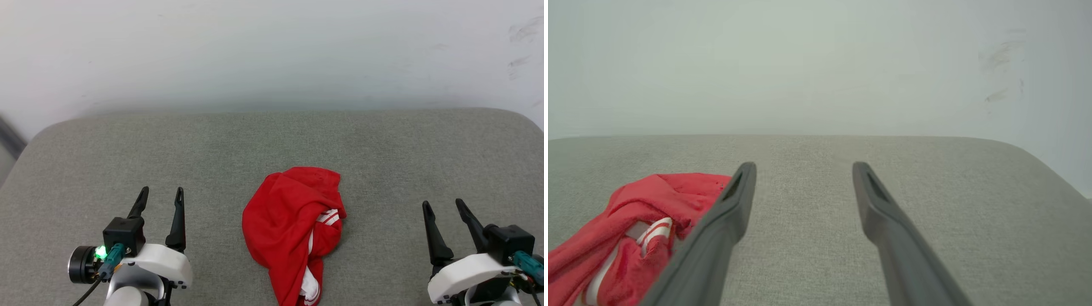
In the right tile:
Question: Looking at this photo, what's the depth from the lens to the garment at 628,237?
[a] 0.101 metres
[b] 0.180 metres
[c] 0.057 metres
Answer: [b] 0.180 metres

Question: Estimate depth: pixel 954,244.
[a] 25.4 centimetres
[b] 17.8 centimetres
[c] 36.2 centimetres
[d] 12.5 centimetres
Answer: [a] 25.4 centimetres

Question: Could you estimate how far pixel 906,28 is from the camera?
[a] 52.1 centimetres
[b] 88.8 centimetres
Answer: [a] 52.1 centimetres

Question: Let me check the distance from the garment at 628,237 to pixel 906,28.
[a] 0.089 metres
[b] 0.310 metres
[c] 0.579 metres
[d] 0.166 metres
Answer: [c] 0.579 metres

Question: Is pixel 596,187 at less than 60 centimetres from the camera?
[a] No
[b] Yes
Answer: [b] Yes

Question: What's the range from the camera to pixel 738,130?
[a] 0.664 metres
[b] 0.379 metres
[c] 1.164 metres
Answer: [a] 0.664 metres

